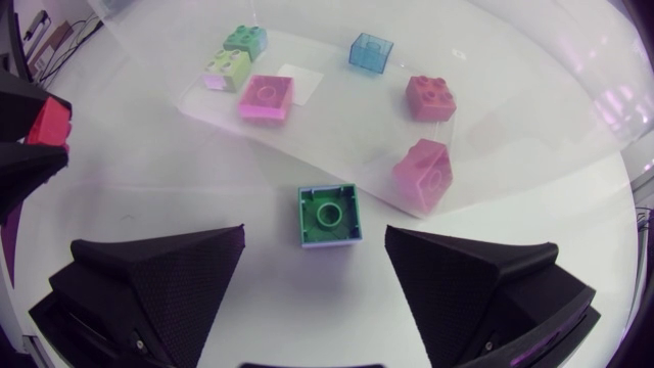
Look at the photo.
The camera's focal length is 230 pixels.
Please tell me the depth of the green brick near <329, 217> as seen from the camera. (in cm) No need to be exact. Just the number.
12
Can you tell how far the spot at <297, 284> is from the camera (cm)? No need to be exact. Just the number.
12
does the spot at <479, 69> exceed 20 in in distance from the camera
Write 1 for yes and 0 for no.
0
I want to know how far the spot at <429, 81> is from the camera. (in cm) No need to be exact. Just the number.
16
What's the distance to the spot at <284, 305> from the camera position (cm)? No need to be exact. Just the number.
12
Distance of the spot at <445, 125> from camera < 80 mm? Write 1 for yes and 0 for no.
0
